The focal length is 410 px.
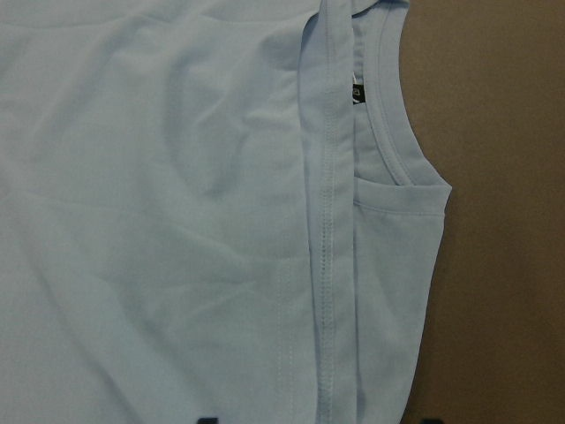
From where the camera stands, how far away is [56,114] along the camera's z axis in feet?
1.05

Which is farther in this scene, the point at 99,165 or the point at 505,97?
the point at 99,165

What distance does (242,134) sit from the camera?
0.945ft

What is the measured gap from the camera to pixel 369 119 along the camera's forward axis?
0.914ft

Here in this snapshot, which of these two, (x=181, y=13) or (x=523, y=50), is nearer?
(x=523, y=50)

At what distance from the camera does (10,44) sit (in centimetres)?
36.1

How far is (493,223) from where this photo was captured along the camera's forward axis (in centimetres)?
24.0

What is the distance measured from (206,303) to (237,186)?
7.8 cm

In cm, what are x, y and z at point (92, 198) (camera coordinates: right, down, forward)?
(-13.3, -0.9, 28.4)

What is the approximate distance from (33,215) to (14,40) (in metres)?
0.19

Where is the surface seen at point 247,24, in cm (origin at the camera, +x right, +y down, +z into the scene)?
(-2.9, -15.1, 33.1)

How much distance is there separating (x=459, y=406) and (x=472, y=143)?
0.16 metres

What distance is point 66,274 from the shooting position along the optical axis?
26.3 cm

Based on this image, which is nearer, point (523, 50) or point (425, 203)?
point (425, 203)

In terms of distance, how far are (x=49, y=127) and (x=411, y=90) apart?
0.27 m

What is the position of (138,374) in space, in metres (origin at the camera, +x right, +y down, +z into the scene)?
(-0.083, 0.093, 0.232)

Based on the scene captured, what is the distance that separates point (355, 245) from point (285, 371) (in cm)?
8.2

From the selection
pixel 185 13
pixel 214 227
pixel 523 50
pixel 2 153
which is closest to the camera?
pixel 214 227

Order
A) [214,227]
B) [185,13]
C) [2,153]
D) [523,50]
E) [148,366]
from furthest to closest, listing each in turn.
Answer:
[185,13]
[2,153]
[523,50]
[214,227]
[148,366]

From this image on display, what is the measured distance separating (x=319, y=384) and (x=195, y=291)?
0.09m

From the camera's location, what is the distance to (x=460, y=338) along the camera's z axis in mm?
218

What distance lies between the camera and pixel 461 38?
297mm

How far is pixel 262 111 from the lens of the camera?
294 mm
